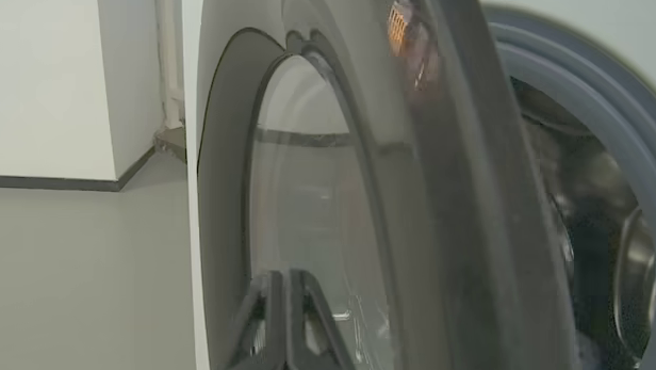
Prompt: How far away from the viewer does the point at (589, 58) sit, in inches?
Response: 10.5 in

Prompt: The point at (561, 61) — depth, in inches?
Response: 10.9 in

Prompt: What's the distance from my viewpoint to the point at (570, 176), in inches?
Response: 11.8 in

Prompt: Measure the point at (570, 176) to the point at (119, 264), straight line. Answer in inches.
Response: 43.5 in

